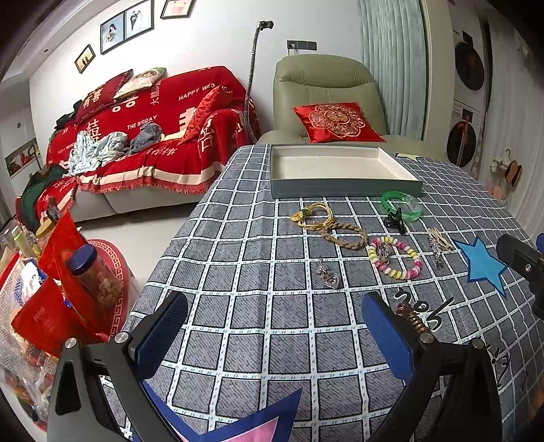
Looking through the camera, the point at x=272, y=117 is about 1.615 metres away.
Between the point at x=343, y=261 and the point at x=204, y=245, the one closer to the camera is the point at x=343, y=261.
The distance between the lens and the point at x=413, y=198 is 0.304 metres.
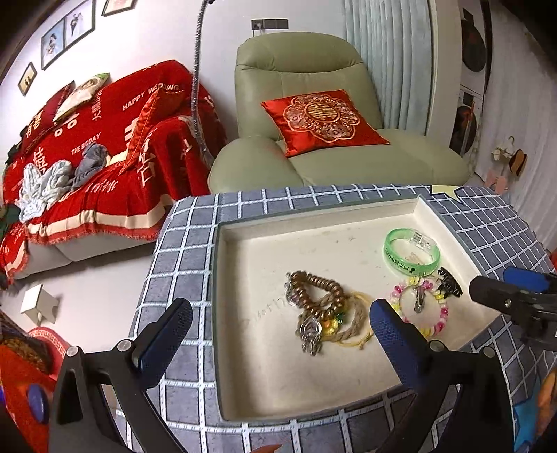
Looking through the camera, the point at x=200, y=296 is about 0.212 metres away.
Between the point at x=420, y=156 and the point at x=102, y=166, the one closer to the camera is the point at x=420, y=156.
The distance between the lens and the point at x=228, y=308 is 0.198 metres.
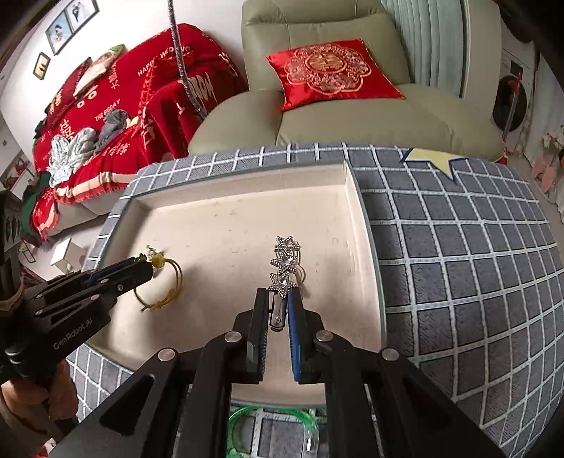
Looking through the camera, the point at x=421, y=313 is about 0.139 metres away.
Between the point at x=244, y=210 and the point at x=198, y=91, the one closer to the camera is the point at x=244, y=210.
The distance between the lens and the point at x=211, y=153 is 0.323 metres.
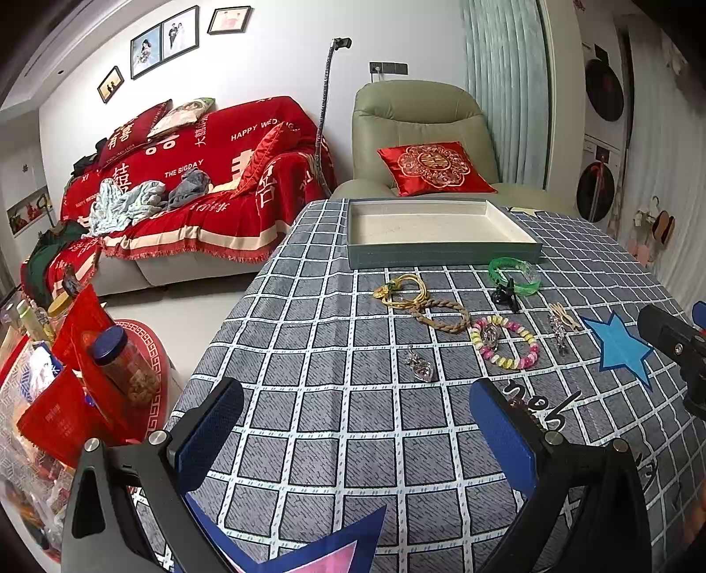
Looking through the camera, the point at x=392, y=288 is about 0.310 metres away.
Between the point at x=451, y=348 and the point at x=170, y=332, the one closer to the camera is the point at x=451, y=348.
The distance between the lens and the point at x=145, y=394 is 0.398 metres.
